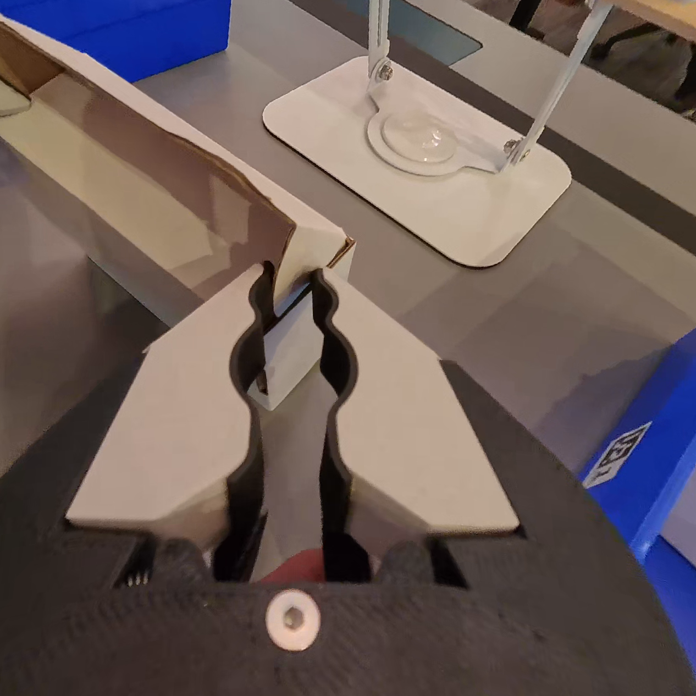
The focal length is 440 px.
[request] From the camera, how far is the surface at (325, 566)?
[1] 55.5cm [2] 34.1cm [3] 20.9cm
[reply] 3
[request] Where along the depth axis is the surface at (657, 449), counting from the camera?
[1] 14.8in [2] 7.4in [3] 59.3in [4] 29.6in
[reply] 2
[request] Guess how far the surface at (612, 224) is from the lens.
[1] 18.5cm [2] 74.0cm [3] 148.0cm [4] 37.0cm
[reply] 4
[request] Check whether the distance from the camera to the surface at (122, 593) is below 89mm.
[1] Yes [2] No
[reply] 1
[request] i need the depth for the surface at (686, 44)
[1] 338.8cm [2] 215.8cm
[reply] 2
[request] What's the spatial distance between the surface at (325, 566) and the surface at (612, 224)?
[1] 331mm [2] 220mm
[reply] 1
